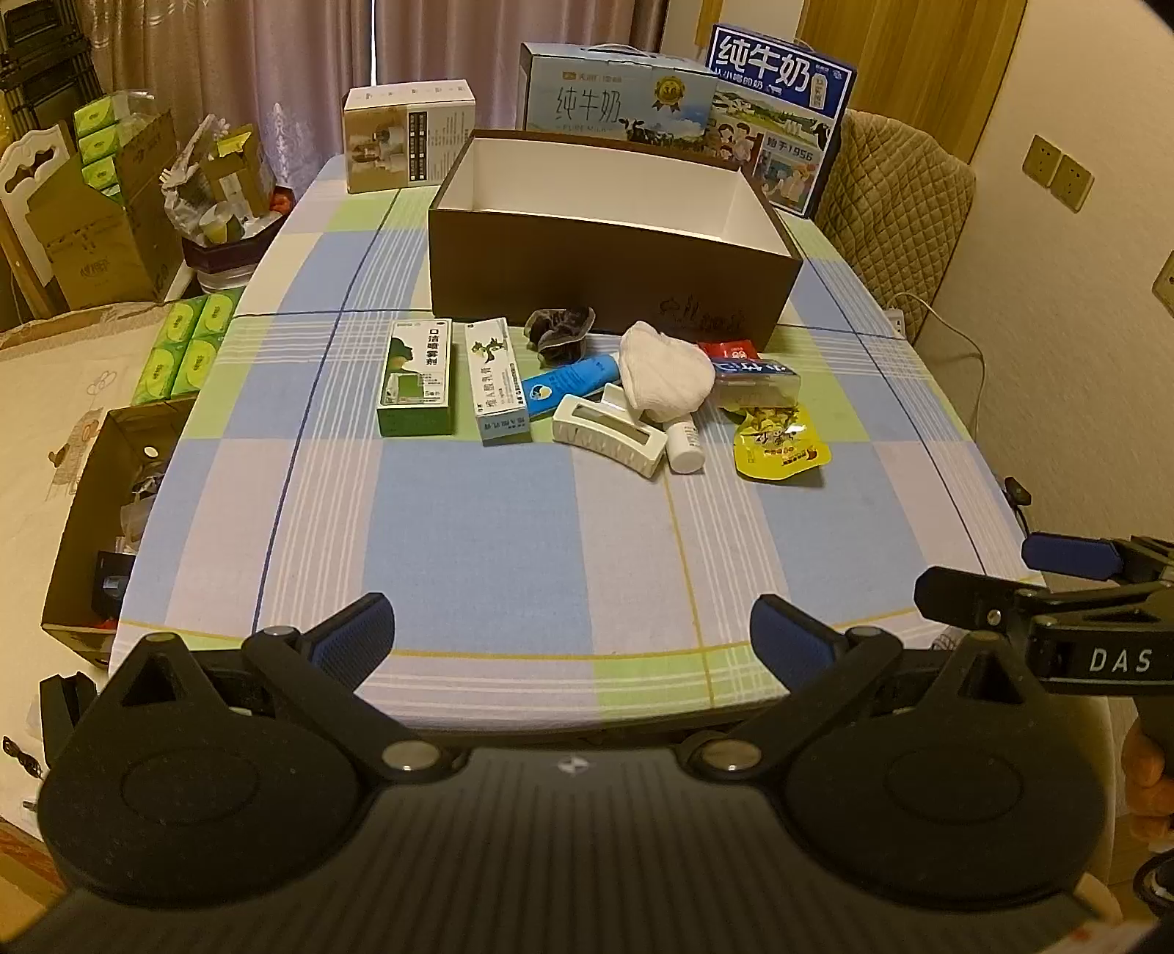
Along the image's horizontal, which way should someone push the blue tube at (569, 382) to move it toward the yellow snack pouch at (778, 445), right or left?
right
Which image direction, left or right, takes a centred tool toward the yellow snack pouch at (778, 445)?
right
